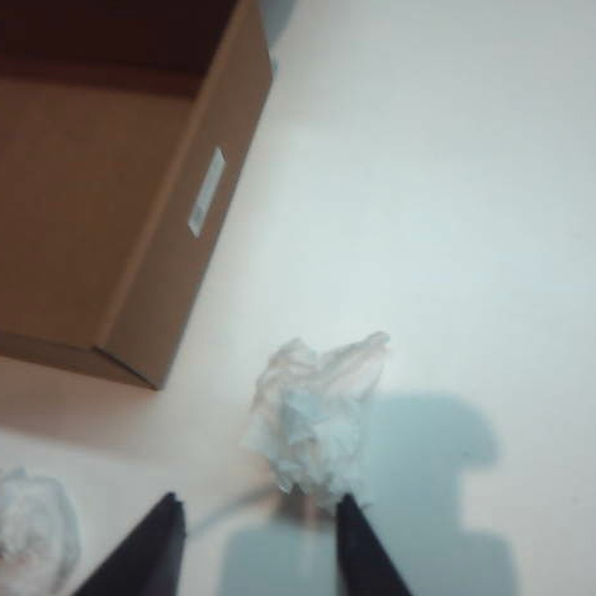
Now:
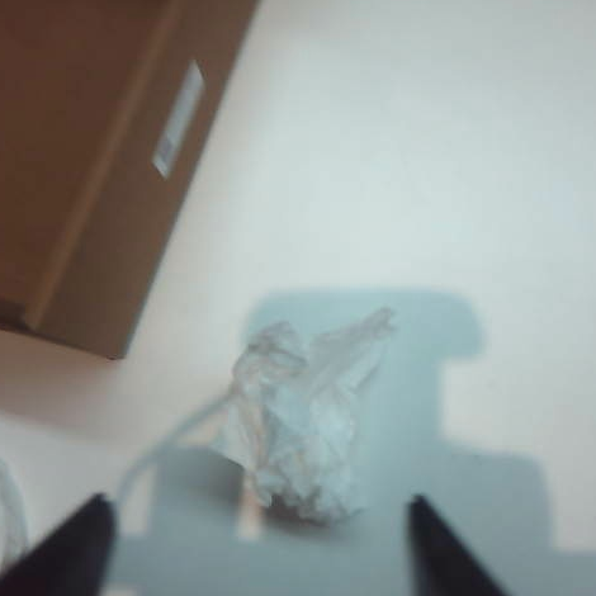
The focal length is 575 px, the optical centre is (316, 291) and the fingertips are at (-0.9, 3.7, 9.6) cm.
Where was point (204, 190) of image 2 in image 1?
[228, 248]
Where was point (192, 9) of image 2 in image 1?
[216, 107]
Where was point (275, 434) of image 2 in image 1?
[292, 423]
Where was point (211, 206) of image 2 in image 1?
[233, 259]
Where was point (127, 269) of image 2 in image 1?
[168, 309]
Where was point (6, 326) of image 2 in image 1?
[66, 367]
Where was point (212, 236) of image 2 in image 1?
[235, 282]
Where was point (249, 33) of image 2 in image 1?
[260, 126]
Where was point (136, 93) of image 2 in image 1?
[176, 169]
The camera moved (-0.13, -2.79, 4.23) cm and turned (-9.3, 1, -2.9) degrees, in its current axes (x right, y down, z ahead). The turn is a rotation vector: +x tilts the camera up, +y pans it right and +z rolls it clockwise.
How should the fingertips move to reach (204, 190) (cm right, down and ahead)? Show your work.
Match in image 1: (228, 248)
Lens distortion: small
With the camera's turn undone = (228, 248) rotated by (9.3, -1, 2.9) degrees = (220, 147)
Parallax in y = 147 - 190 = -43 px
Pixels from centre = 147 - 291 = -144 px
Depth = (focal length * move down - pixels from centre * move ahead) / parallax = (575 * (-2.79) - (-144) * 4.23) / (-43) = (-1604.25 - (-609.12)) / (-43) = -995.13 / (-43) = 23.1 cm
Right of the camera = (x - centre x) * depth / focal length = (204 - 316) * 23.1 / 575 = -4.5 cm
Down from the camera = (y - centre y) * depth / focal length = (190 - 291) * 23.1 / 575 = -4.1 cm
From the fingertips = (right, down, depth) - fingertips = (-4.5, -4.1, 23.1) - (-0.9, 3.7, 9.6) = (-3.6, -7.8, 13.5) cm
Between the fingers? no
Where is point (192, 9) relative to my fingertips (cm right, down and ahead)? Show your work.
Match in image 1: (216, 107)
Lens distortion: small
With the camera's turn undone = (216, 107) rotated by (9.3, -1, 2.9) degrees = (211, -9)
Parallax in x = 211 - 192 = 19 px
Pixels from centre = 211 - 316 = -105 px
Depth = (focal length * move right - pixels from centre * move ahead) / parallax = (575 * (-0.13) - (-105) * 4.23) / 19 = (-74.75 - (-444.15)) / 19 = 369.4 / 19 = 19.4 cm
Right of the camera = (x - centre x) * depth / focal length = (192 - 316) * 19.4 / 575 = -4.2 cm
Down from the camera = (y - centre y) * depth / focal length = (9 - 291) * 19.4 / 575 = -9.5 cm
From the fingertips = (right, down, depth) - fingertips = (-4.2, -9.5, 19.4) - (-0.9, 3.7, 9.6) = (-3.3, -13.2, 9.8) cm
Between the fingers? no
